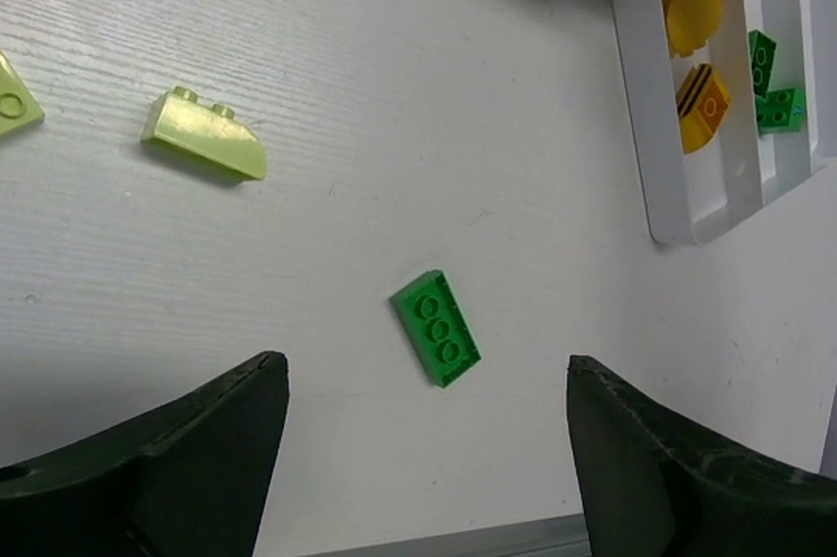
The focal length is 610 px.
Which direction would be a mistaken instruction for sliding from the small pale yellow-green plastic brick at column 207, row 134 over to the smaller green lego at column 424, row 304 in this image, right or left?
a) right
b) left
b) left
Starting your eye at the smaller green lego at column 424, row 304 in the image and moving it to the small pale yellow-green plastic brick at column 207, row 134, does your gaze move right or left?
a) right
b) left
b) left
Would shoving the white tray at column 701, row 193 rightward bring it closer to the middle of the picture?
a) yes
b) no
b) no
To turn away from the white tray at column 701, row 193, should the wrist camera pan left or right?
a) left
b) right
a) left
